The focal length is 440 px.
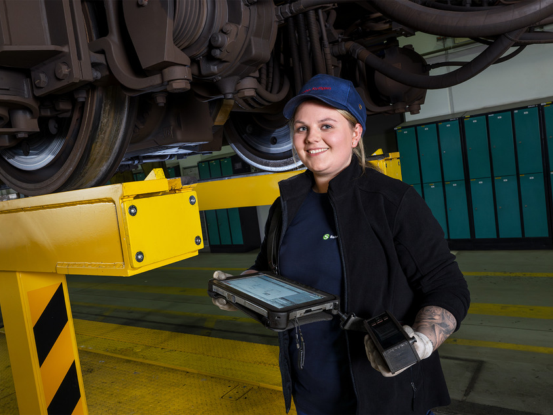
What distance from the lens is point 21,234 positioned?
1781 millimetres

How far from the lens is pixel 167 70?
1822mm

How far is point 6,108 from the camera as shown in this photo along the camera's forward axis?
1.94 m

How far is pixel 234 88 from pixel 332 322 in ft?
4.50

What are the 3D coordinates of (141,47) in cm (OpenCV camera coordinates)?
(-56, -66, 183)

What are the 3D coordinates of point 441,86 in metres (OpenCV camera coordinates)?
(1.03, -0.76, 2.80)

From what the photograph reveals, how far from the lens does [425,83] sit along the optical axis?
2856 mm

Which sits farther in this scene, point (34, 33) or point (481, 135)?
point (481, 135)

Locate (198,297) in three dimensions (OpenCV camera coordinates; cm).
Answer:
(-102, 118, 580)

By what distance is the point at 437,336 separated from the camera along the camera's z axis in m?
0.99

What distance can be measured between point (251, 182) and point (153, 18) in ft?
5.34

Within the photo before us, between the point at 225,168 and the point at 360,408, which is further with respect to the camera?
the point at 225,168

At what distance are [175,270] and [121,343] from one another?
3.92m

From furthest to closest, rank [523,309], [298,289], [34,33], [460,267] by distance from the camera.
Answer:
[460,267], [523,309], [34,33], [298,289]

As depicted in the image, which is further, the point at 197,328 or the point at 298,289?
the point at 197,328

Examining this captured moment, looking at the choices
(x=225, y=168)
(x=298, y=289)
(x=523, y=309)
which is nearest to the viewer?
(x=298, y=289)

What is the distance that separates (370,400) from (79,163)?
67.6 inches

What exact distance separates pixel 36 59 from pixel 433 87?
88.2 inches

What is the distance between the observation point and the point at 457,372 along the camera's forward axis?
312 centimetres

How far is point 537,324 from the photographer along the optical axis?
3898 millimetres

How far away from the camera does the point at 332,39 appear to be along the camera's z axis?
9.53 feet

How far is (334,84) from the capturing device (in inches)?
48.6

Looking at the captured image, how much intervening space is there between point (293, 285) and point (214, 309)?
4.18 metres
